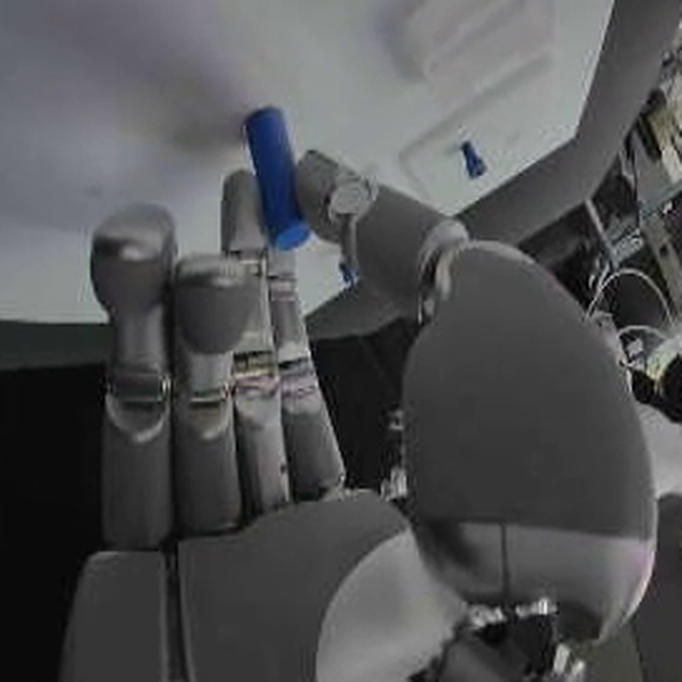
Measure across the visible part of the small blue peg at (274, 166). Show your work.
Physical size ≈ 4.8 cm
Edge pixels: (261, 108), (293, 247)
Size in pixels = √((293 − 261)² + (247 − 108)²) = 143 px
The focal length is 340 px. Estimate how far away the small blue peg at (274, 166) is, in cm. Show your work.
Depth = focal length × physical size ÷ size in pixels = 340 × 4.8 ÷ 143 = 11.4 cm
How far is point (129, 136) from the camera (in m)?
0.112
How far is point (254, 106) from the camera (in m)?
0.131
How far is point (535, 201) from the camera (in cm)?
44.8
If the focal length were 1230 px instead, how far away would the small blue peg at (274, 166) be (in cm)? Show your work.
Depth = focal length × physical size ÷ size in pixels = 1230 × 4.8 ÷ 143 = 41.3 cm
